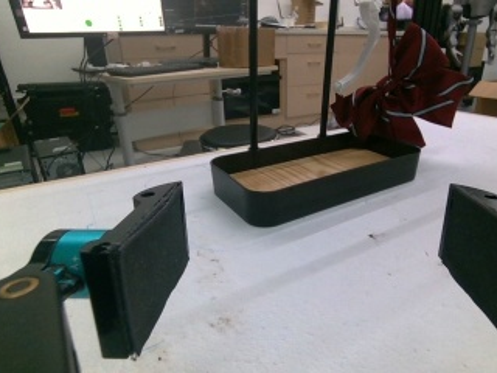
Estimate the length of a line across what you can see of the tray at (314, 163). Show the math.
Actual size ≈ 19.8 cm
Opposite edges: (218, 196), (418, 159)
Size in the image = √((418 − 218)² + (196 − 159)²) = 203 px
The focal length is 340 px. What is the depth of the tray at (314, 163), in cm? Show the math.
Depth = focal length × actual size / size in the image = 340 × 19.8 / 203 = 33.2 cm
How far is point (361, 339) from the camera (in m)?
0.166
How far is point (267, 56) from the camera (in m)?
1.719
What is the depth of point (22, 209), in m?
0.292
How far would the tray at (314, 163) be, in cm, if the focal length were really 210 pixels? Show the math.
Depth = focal length × actual size / size in the image = 210 × 19.8 / 203 = 20.5 cm
